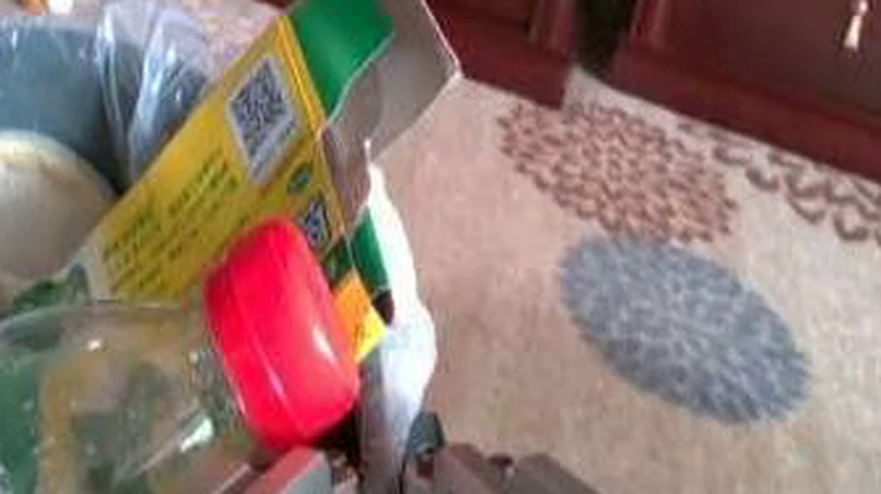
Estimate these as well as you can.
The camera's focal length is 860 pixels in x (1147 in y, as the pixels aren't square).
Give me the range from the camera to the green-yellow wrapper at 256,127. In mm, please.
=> Depth: 219 mm.
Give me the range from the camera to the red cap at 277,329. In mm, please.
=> Depth: 157 mm.
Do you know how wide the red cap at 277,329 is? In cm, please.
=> I'd say 2.3 cm.
